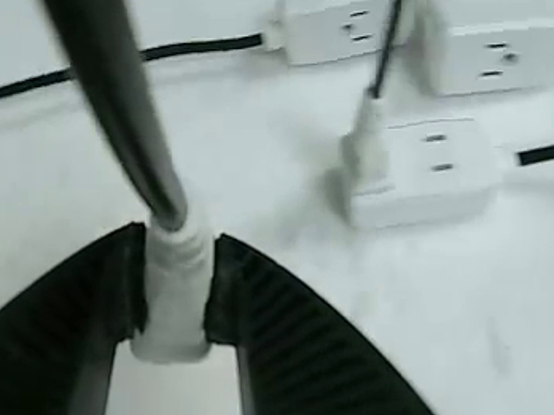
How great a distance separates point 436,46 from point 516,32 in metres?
0.026

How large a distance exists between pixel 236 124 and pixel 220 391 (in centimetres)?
10.9

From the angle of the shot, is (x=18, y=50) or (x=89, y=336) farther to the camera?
(x=18, y=50)

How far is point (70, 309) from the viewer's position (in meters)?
0.109

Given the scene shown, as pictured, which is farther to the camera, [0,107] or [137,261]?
[0,107]

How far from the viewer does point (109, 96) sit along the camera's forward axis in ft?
0.215

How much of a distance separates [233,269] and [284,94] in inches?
7.10

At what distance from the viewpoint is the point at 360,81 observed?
29.5cm

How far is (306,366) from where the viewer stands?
0.337 feet

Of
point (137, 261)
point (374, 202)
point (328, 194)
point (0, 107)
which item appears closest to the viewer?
point (137, 261)

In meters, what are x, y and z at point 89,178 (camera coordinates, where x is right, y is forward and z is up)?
(-0.076, 0.288, 0.011)

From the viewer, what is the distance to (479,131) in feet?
0.829

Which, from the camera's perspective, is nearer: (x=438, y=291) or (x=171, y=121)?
(x=438, y=291)

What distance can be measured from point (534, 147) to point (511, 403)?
0.305ft

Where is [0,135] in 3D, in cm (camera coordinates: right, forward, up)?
(-12.2, 30.9, 3.1)

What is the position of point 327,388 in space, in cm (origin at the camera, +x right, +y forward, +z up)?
(0.6, 9.8, -2.4)

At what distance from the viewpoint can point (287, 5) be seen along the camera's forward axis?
0.925 ft

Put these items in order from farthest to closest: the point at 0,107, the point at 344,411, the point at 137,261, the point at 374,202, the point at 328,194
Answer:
the point at 0,107 > the point at 328,194 > the point at 374,202 > the point at 137,261 > the point at 344,411

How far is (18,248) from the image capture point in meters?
0.274

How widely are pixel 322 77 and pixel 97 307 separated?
0.206 m

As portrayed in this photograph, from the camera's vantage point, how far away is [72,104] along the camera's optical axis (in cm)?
31.3

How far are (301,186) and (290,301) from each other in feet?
0.511

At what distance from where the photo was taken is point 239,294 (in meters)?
0.121
